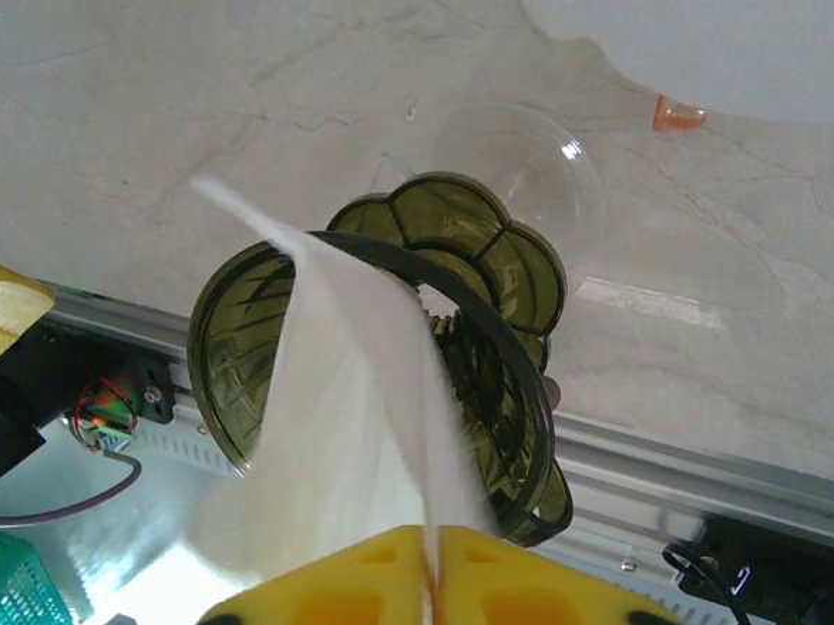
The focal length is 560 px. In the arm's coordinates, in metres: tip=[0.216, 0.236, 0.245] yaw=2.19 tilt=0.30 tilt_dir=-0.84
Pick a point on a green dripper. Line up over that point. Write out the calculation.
Green dripper: at (505, 278)
Going straight down, the gripper lands at: (529, 283)
Offset right in the image ≈ -0.008 m
Offset up in the image ≈ 0.002 m
Image right, in the arm's axes = (cos(yaw), sin(yaw)) = (cos(2.19), sin(2.19)) = (-0.580, 0.814)
Image up, in the arm's axes = (-sin(yaw), cos(yaw)) = (-0.814, -0.580)
Move = offset right * image right + offset up * image up = -0.008 * (-0.580, 0.814) + 0.002 * (-0.814, -0.580) = (0.003, -0.008) m
New position = tip + move = (0.216, 0.236) + (0.003, -0.008) = (0.219, 0.228) m
Distance to move = sqrt(0.003^2 + (-0.008)^2) = 0.009 m
Lined up before moving (within 0.02 m)? 0.009 < 0.02, so yes
